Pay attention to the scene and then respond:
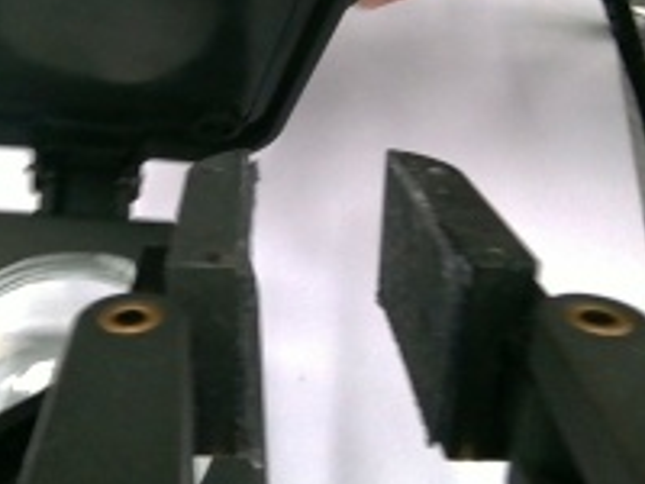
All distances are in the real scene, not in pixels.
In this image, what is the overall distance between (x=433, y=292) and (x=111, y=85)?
68 mm

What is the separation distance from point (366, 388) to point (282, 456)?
3.6 centimetres

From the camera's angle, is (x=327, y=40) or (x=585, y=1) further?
(x=585, y=1)

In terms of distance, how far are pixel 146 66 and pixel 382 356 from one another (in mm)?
153

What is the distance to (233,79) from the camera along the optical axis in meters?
0.121

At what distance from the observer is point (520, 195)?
0.946 ft

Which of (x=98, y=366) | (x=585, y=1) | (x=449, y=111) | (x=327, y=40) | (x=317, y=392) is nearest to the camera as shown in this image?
(x=98, y=366)

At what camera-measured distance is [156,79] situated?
118 mm

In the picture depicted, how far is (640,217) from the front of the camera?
0.302 metres

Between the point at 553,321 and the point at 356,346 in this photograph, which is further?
the point at 356,346

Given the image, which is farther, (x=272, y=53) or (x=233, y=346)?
(x=272, y=53)

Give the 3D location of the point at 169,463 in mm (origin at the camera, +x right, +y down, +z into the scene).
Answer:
(-12, 18, 56)

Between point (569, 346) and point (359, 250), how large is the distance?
0.183 meters

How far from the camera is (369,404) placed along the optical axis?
0.234 meters

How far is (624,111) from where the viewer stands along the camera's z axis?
32.5 centimetres

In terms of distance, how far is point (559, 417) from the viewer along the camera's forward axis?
70 millimetres

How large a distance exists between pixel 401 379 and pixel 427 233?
159mm

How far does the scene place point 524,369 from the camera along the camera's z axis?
3.18 inches

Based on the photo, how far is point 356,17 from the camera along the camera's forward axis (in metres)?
0.297

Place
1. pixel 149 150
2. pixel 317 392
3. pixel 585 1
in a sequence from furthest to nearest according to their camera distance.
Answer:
pixel 585 1, pixel 317 392, pixel 149 150

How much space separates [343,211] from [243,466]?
14.1 centimetres

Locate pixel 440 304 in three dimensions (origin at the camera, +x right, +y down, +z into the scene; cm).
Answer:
(1.4, 0.7, 8.6)

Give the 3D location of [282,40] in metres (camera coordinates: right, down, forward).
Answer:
(-0.007, -0.033, 0.113)
